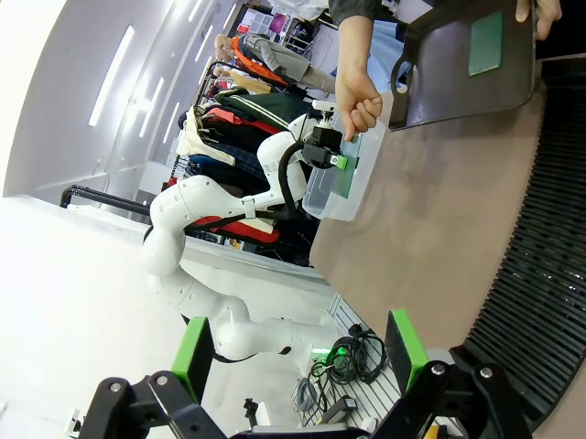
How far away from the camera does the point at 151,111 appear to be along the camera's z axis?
151.56 inches

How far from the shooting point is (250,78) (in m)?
2.585

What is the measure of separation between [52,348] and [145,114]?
3.192 metres

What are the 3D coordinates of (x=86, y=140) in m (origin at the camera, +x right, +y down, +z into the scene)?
(-1.797, -0.744, 2.418)

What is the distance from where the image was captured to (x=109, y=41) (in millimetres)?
2126

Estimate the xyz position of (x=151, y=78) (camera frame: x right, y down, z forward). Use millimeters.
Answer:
(-1693, -1762, 3426)

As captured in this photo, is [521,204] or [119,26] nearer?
[521,204]

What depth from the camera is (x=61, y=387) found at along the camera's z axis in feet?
4.233

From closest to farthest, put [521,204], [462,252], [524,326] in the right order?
[524,326] < [521,204] < [462,252]

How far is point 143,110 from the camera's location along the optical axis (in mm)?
3554

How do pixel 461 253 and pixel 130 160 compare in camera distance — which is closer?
pixel 461 253

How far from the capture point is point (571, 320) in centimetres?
27.4

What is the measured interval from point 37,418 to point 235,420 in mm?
1175

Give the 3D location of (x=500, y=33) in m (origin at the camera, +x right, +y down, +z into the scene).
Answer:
(0.359, -0.335, 0.425)

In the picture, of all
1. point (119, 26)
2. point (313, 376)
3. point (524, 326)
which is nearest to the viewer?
point (524, 326)

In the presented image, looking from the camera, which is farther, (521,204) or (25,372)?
(25,372)

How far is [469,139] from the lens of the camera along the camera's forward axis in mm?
553

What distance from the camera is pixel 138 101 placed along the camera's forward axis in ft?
10.947

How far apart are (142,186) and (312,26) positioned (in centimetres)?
384.5

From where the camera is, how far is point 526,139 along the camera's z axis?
1.378 feet

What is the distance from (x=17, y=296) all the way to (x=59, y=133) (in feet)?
4.242

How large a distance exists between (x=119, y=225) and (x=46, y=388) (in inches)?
40.08

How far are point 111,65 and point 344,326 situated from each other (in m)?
2.778
